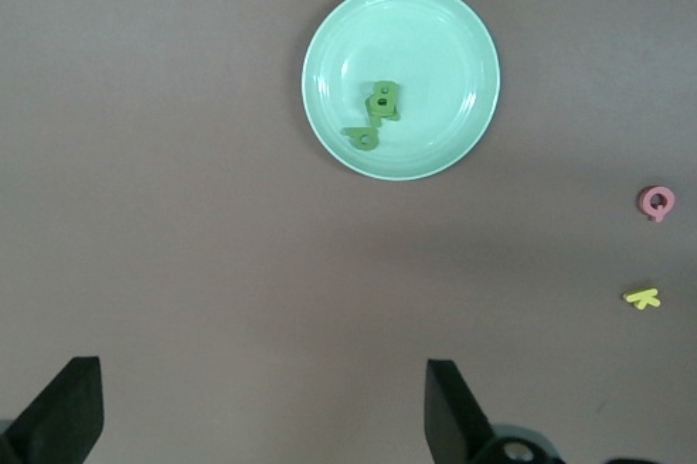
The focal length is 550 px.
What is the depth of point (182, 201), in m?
0.62
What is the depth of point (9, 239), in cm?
63.9
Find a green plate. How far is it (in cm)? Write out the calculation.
Location: (414, 36)
Endpoints: (302, 82), (499, 82)
Apparent size = 499 - 302 = 197 px
Real size ≈ 20.0 cm
Depth = focal length * real size / apparent size = 550 * 20.0 / 197 = 55.8 cm
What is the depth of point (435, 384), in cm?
13.7
